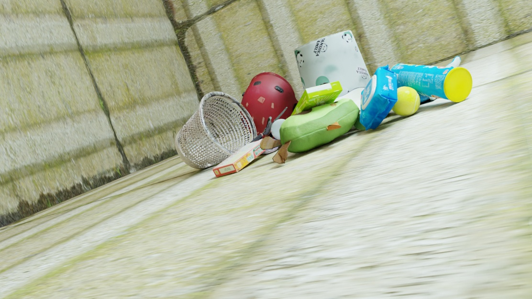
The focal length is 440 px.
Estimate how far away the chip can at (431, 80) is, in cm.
98.0
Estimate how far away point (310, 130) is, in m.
0.935
